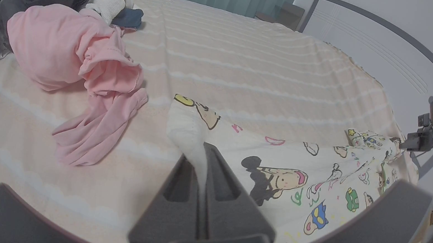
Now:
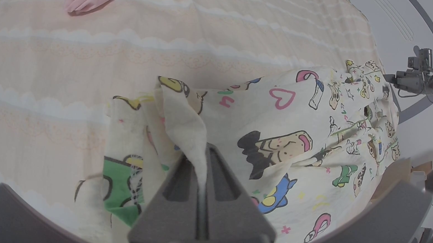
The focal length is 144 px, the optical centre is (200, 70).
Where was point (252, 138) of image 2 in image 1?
moved
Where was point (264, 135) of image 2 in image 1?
moved
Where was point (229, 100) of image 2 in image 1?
moved
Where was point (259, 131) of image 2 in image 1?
moved
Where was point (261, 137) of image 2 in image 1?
moved
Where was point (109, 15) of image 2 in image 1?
[109, 181]
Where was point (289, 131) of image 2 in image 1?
moved
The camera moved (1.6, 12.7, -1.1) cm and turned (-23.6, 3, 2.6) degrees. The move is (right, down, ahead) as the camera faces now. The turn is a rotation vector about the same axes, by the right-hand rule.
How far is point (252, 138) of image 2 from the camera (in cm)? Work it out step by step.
Match in image 1: it moved, so can't triangulate
Estimated depth ≈ 9.0 cm
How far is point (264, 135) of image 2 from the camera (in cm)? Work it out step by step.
Match in image 1: it moved, so can't triangulate
Estimated depth ≈ 9.0 cm
